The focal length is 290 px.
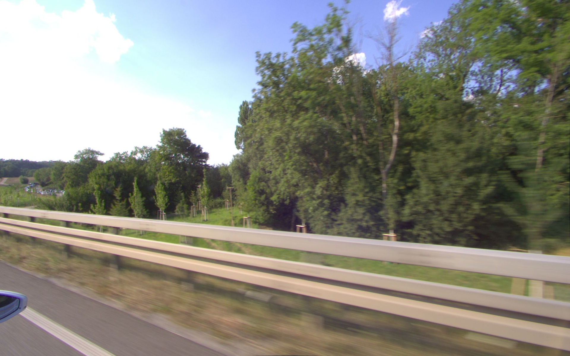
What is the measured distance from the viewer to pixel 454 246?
58.1 feet

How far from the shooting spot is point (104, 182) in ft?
147

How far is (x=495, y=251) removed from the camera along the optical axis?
59.0 ft

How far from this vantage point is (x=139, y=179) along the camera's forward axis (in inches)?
1892

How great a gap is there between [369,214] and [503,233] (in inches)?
314

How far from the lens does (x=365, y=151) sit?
22333 mm

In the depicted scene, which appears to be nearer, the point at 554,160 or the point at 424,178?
the point at 424,178

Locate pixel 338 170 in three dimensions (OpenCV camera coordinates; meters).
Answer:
(5.15, -1.25, 28.14)

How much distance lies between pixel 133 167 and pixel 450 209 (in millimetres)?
47111

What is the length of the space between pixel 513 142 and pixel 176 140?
56051 millimetres

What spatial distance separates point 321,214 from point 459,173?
613 inches

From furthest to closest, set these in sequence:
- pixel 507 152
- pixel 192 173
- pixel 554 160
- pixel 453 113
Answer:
pixel 192 173 → pixel 507 152 → pixel 453 113 → pixel 554 160

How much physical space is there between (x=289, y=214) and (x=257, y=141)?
1591cm

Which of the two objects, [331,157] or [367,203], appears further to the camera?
[331,157]

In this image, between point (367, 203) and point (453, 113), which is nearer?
point (367, 203)

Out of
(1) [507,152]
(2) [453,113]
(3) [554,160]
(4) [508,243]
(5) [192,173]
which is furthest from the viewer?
(5) [192,173]

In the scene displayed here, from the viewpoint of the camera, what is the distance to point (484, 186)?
16.6m

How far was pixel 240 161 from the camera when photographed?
5749 centimetres

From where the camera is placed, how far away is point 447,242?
1855cm

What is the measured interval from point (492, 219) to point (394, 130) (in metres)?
8.45

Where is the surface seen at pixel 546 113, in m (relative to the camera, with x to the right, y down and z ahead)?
(19.96, -5.11, 22.23)

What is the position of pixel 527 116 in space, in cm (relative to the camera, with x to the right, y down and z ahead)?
(2199, -583, 2641)

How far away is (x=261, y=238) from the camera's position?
26020mm
